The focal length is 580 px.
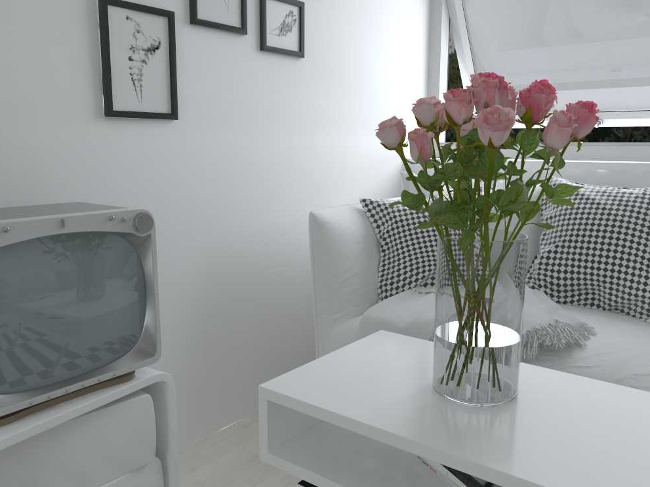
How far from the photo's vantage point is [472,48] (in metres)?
2.95

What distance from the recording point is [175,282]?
1.81 m

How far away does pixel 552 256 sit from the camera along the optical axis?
6.49 ft

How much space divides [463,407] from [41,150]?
1.16 metres

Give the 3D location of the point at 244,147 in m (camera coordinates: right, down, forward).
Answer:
(-0.27, -0.33, 1.98)

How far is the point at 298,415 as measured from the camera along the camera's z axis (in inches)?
48.4

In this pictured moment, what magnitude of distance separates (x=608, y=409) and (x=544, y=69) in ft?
7.14

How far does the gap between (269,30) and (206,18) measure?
280 mm

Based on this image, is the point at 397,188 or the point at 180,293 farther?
the point at 397,188

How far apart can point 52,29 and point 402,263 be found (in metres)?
1.27

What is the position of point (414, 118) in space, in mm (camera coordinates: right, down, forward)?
(436, -610, 2846)

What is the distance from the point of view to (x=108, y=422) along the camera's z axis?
4.05 feet

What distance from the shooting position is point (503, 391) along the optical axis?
1.06m

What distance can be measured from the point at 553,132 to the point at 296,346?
1601 millimetres

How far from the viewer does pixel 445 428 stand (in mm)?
978

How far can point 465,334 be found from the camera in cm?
104

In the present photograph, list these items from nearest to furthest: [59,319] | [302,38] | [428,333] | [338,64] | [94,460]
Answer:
1. [59,319]
2. [94,460]
3. [428,333]
4. [302,38]
5. [338,64]

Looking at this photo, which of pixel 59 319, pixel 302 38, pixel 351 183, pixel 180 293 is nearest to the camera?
pixel 59 319

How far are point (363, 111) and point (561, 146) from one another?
5.47ft

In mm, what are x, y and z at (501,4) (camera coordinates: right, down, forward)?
(830, -1126, 2737)

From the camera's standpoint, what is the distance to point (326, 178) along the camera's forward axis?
2.35m

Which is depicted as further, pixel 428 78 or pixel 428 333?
pixel 428 78

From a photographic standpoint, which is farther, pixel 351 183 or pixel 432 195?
pixel 351 183
